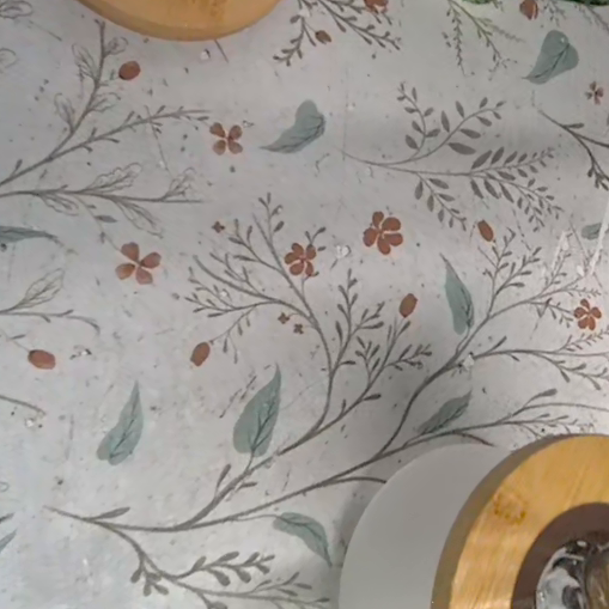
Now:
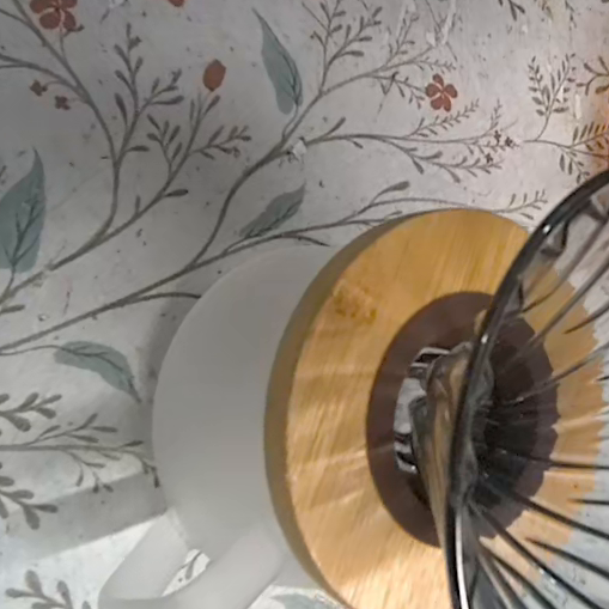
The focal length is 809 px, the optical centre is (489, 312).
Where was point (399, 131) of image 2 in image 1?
[550, 346]
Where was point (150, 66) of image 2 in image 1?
[362, 300]
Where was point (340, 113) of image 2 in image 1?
[502, 332]
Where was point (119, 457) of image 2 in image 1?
out of view
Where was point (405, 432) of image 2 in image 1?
out of view
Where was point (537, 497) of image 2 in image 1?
out of view
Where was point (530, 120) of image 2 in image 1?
out of view
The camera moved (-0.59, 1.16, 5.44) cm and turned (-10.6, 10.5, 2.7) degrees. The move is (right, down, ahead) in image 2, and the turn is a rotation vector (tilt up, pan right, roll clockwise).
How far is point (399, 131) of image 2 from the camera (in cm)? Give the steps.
Match in image 1: (550, 346)
Lens distortion: small, but non-square pixels can throw off triangulation
Depth ≈ 30.5 cm
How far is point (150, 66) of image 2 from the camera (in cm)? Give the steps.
Match in image 1: (362, 300)
Lens distortion: small, but non-square pixels can throw off triangulation
Depth ≈ 24.7 cm
